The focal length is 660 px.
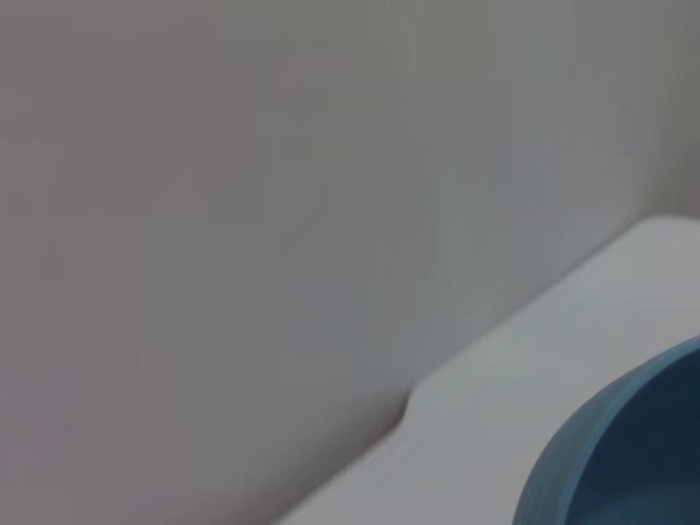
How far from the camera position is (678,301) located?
0.536m

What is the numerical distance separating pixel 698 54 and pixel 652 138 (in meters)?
0.084

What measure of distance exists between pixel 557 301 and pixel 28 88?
446 millimetres

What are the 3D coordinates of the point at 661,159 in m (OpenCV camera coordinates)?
(0.307, -0.103, 0.648)

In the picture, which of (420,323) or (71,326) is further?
(420,323)

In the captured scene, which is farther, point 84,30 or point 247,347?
point 247,347

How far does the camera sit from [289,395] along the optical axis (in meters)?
0.408

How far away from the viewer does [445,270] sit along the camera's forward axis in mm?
480

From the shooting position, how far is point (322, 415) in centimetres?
43.2

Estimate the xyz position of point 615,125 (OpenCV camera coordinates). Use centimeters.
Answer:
(23.1, -11.9, 57.0)

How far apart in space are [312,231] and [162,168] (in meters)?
0.103

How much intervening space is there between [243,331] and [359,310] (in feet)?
0.293

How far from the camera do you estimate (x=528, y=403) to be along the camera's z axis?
0.455m

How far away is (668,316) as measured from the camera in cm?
51.8

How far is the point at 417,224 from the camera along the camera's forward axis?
1.462ft

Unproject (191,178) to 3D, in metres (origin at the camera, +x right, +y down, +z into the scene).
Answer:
(-0.072, -0.042, 0.320)

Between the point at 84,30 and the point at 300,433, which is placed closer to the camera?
the point at 84,30

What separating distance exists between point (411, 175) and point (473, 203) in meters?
0.073

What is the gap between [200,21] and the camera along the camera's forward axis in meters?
0.302

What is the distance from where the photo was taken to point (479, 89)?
44.2cm

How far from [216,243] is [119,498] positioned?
0.461ft
